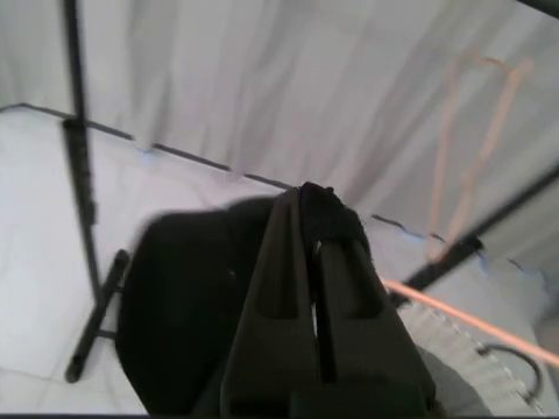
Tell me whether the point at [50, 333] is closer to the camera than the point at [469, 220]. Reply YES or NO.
YES
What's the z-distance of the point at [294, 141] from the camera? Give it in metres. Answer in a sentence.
The point at [294, 141] has a depth from the camera of 1.47 meters.
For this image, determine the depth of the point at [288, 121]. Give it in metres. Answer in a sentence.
The range from the camera to the point at [288, 121] is 1.41 meters.
